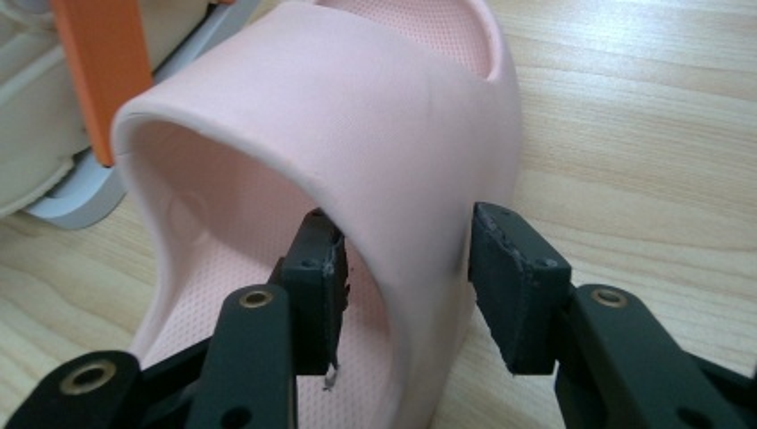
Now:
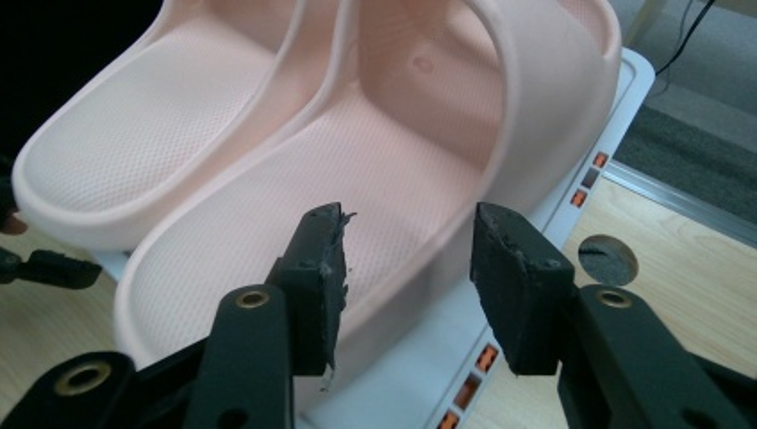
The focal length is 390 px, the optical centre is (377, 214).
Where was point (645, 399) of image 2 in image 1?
on the gripper
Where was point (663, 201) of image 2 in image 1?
out of view
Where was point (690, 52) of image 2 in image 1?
out of view
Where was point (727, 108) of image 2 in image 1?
out of view
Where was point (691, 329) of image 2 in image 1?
out of view
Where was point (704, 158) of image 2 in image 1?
out of view
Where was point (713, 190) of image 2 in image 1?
out of view
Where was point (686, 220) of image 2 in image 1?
out of view
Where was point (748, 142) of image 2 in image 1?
out of view
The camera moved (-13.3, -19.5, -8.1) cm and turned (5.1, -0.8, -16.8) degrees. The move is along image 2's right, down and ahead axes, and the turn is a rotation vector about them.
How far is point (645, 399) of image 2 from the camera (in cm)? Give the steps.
Match in image 1: it moves with the camera, so can't triangulate
Depth ~ 4.8 cm
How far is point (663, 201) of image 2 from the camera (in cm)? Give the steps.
Match in image 1: out of view, so can't triangulate
Depth ~ 38.0 cm
